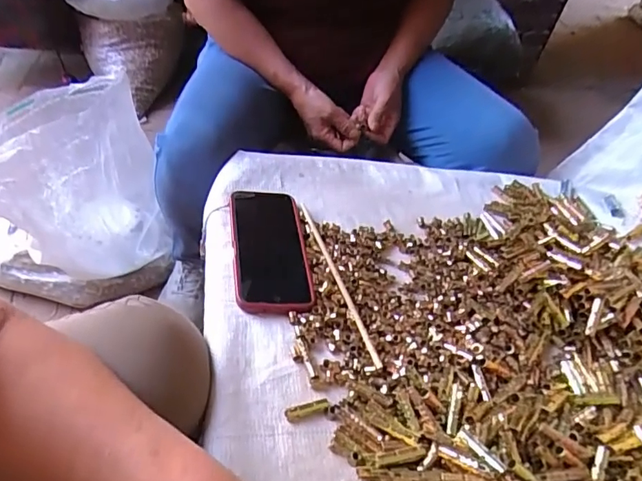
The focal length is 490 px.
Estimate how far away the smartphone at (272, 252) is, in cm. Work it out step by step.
Opposite edges: (268, 192), (275, 314)
True size across the line of sight ≈ 13.5 cm
Size in pixels = sqrt((275 - 268)^2 + (314 - 192)^2) = 122 px
Depth = focal length * true size / size in pixels = 490 * 13.5 / 122 = 54.2 cm
